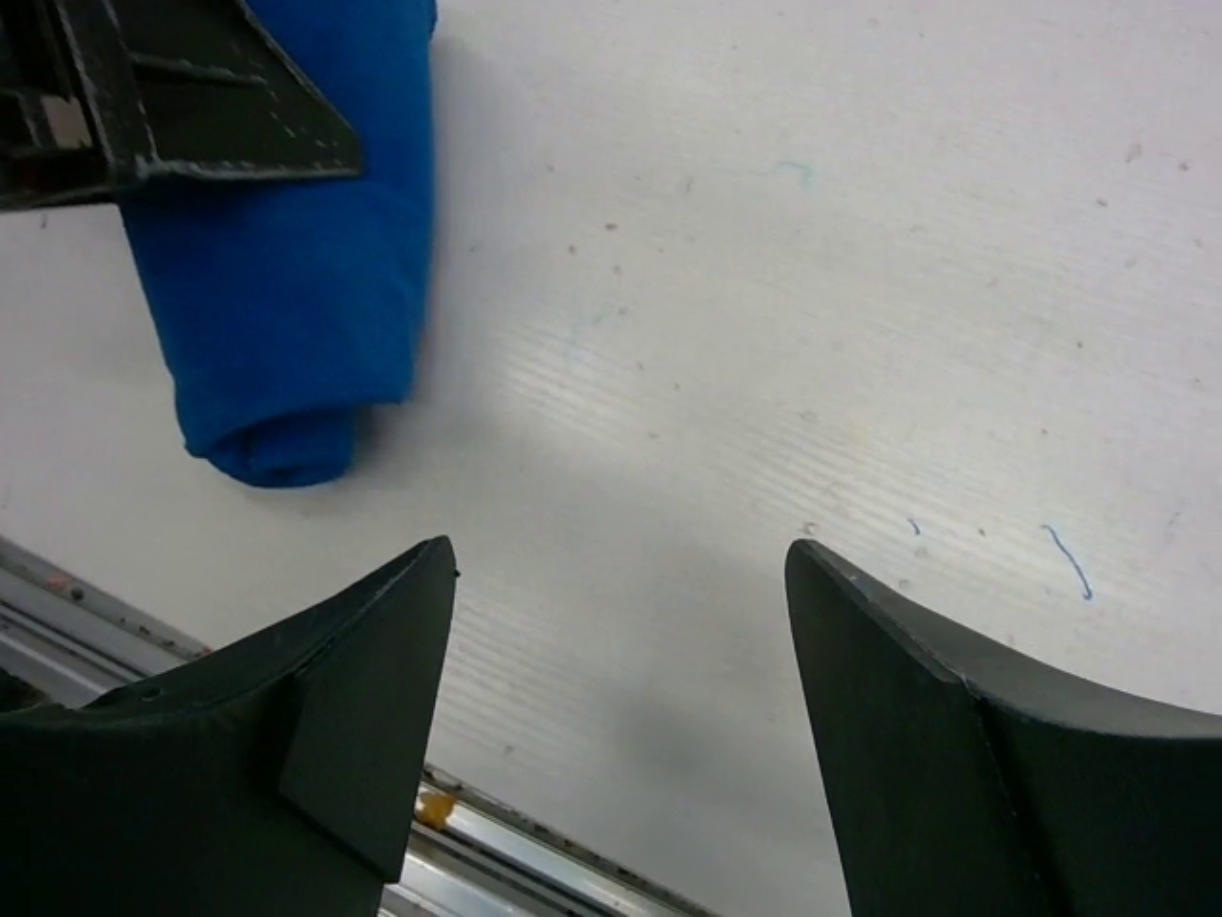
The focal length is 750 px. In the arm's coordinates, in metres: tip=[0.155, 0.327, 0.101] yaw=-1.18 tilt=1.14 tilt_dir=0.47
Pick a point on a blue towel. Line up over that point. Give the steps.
Blue towel: at (287, 287)
Where the gripper would land: (672, 598)
Gap right in the picture ≈ -0.097 m
Gap up in the picture ≈ 0.080 m
Picture right, in the arm's axes = (cos(yaw), sin(yaw)) = (cos(-1.18), sin(-1.18)) = (0.381, -0.925)
Picture up, in the arm's axes = (-sin(yaw), cos(yaw)) = (0.925, 0.381)
Move = gap right * picture right + gap up * picture up = -0.097 * (0.381, -0.925) + 0.080 * (0.925, 0.381) = (0.037, 0.120) m
Goal = tip + move = (0.155, 0.327) + (0.037, 0.120) = (0.192, 0.447) m
Distance to move = sqrt(0.037^2 + 0.120^2) = 0.126 m
Lined up already (within 0.02 m)? 0.126 >= 0.02, so no
